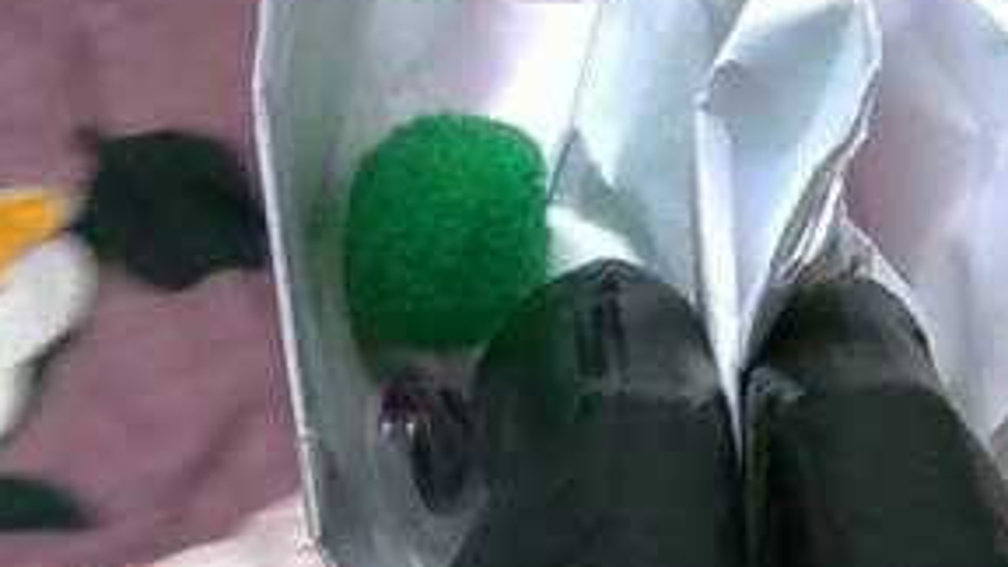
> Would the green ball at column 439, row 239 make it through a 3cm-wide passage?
yes
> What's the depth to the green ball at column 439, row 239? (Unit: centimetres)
10.3cm
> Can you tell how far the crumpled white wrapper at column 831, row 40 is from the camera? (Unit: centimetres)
8.8cm
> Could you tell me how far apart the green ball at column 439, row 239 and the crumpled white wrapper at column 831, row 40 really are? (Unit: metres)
0.032m
